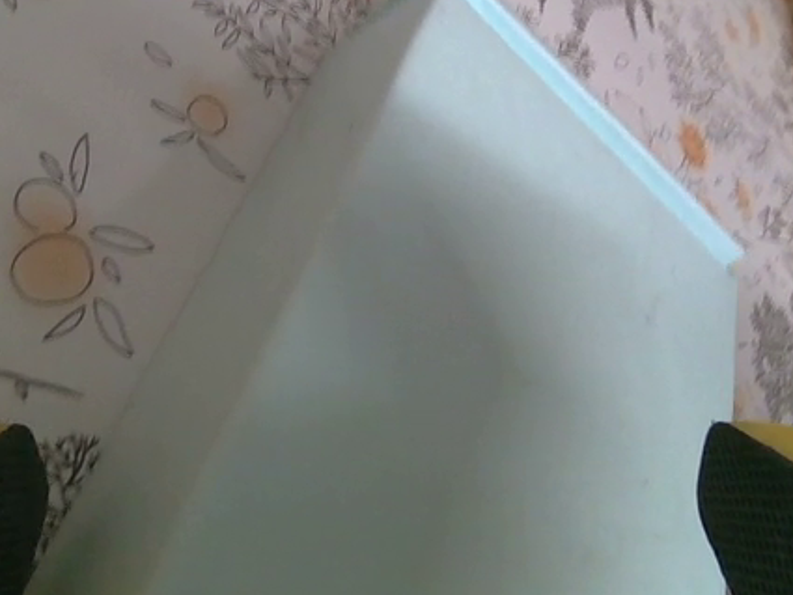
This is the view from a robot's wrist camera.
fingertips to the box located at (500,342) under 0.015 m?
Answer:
no
